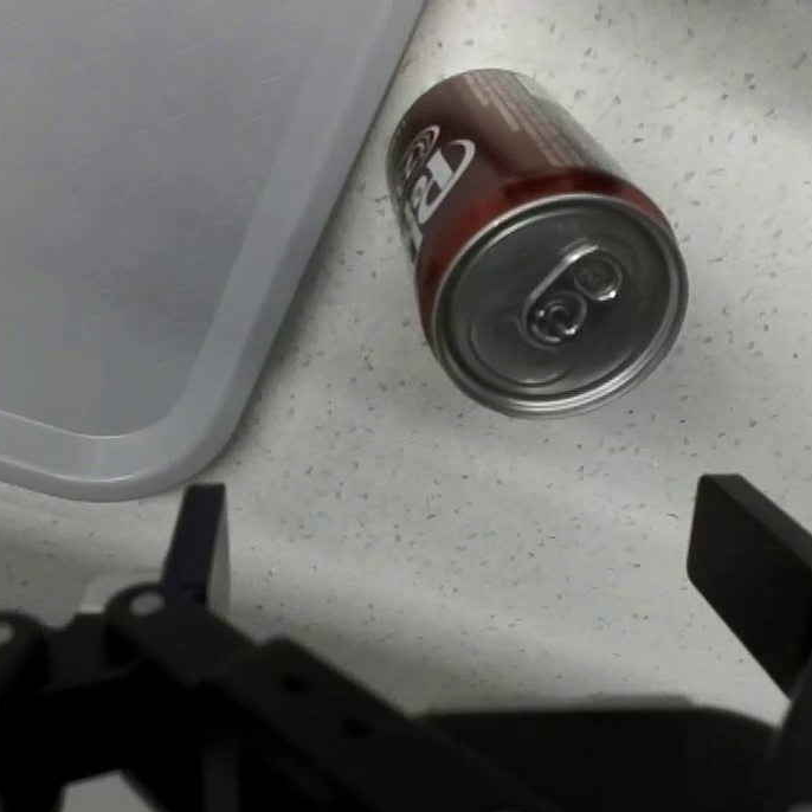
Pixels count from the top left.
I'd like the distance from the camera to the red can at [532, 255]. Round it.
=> 7 in
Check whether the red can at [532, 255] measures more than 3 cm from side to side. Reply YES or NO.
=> YES
